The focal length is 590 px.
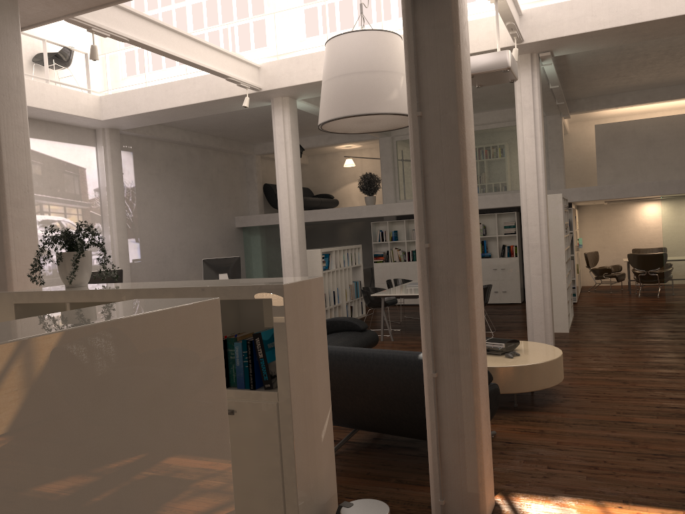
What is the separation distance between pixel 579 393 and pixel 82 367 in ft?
22.1

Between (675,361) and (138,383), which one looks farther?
(675,361)

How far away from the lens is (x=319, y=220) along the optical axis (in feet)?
58.3

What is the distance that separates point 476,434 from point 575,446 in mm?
2027

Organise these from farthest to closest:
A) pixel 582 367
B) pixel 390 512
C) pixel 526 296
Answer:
pixel 526 296
pixel 582 367
pixel 390 512

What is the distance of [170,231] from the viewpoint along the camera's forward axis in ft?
52.9

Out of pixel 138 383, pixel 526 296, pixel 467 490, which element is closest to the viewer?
pixel 138 383

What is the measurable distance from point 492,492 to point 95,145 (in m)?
12.4

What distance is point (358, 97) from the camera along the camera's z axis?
7391mm

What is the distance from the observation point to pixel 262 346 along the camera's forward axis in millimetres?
3580

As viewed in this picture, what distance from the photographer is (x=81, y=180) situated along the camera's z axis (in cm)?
1343

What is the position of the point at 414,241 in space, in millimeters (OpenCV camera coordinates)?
(2113, -442, 17429)

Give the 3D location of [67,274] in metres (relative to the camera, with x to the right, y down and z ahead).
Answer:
(-2.05, 0.13, 4.42)

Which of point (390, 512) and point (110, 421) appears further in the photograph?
point (390, 512)

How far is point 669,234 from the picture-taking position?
14444 mm

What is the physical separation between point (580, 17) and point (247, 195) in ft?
42.1

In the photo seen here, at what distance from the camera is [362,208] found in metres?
17.2

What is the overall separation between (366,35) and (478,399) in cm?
502

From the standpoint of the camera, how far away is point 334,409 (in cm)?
573

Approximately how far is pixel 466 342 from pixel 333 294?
30.0ft

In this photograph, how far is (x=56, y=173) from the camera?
1282 cm

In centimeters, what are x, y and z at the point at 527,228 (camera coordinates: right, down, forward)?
(316, -49, 1014)

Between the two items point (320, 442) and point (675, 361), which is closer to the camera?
point (320, 442)
